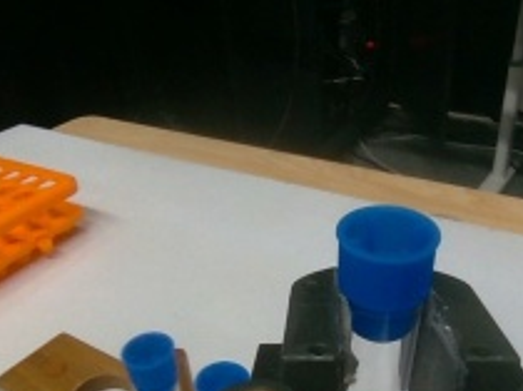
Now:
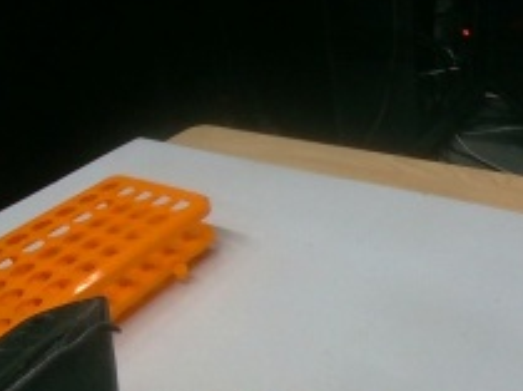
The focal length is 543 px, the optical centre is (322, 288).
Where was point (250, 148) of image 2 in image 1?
[133, 138]
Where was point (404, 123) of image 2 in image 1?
[308, 127]
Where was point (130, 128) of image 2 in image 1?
[25, 118]
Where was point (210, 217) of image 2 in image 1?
[79, 197]
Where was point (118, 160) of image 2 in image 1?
out of view
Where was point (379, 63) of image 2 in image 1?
[283, 68]
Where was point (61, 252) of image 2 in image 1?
out of view
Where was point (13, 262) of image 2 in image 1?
out of view
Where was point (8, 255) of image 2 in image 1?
out of view
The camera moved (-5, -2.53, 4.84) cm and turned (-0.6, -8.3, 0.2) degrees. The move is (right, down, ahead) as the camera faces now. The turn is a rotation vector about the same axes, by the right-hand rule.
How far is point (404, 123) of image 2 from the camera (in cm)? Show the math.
Match in image 1: (308, 127)
Lens distortion: small
Without the rotation = (308, 127) rotated by (0.6, 8.3, -0.2) degrees = (386, 120)
Shift in x = 386 − 404 = -18 px
Pixels from centre = 386 − 322 = 64 px
Depth = (focal length × move right − pixels from centre × move ahead) ÷ shift = (543 × (-5) − 64 × 4.84) ÷ (-18) = (-2715 − 309.76) ÷ (-18) = -3024.76 ÷ (-18) = 168.0 cm
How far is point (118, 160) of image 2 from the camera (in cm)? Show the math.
Match in image 1: out of view, so can't triangulate
Depth ≈ 63.4 cm
